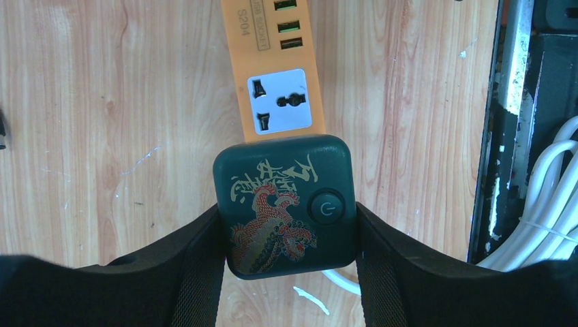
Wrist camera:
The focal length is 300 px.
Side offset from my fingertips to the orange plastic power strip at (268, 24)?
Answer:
1.5 cm to the left.
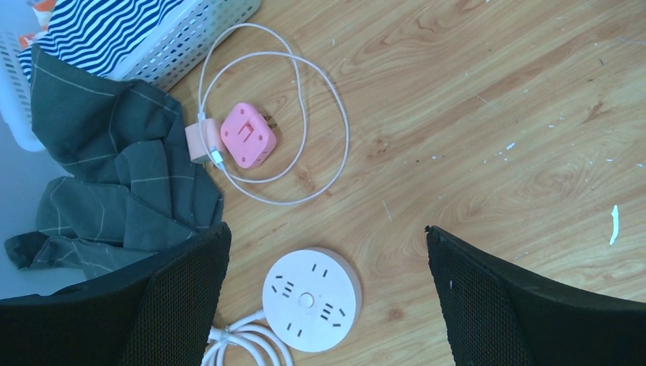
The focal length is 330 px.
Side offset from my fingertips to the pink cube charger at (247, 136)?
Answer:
9.4 cm to the left.
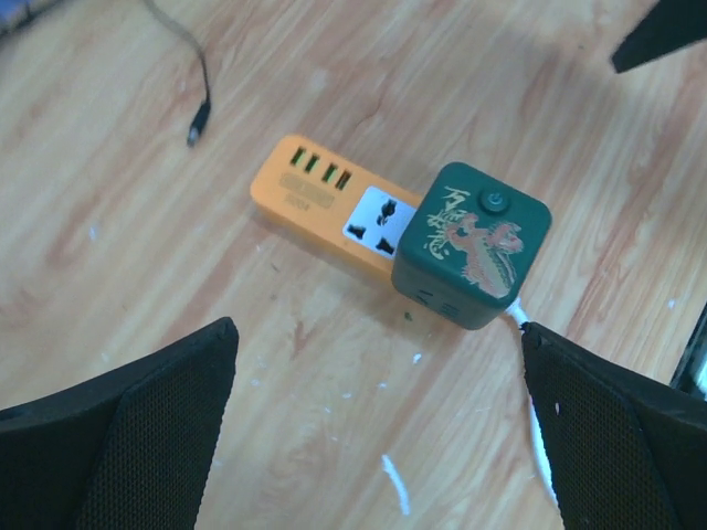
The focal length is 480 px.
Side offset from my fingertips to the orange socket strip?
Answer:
3.6 cm to the left.
